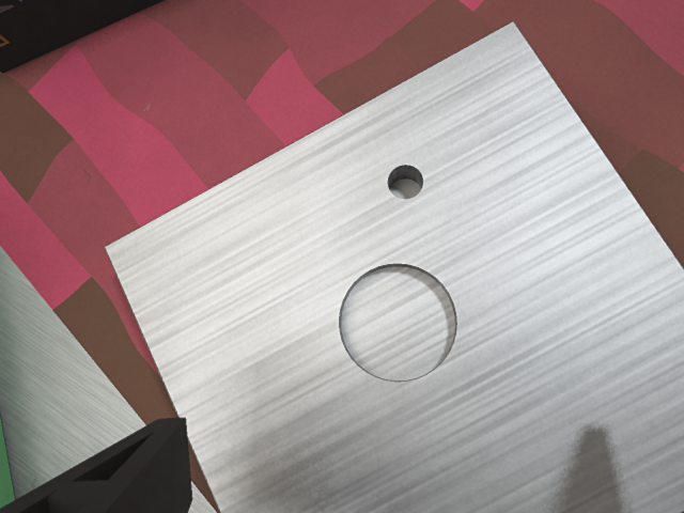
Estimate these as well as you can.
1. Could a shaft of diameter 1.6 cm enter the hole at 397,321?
yes
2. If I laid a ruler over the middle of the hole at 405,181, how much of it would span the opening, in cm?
0.9 cm
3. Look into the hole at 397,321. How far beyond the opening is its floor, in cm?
0.5 cm
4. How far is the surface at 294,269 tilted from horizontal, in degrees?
0°
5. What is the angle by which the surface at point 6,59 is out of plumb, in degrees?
0°
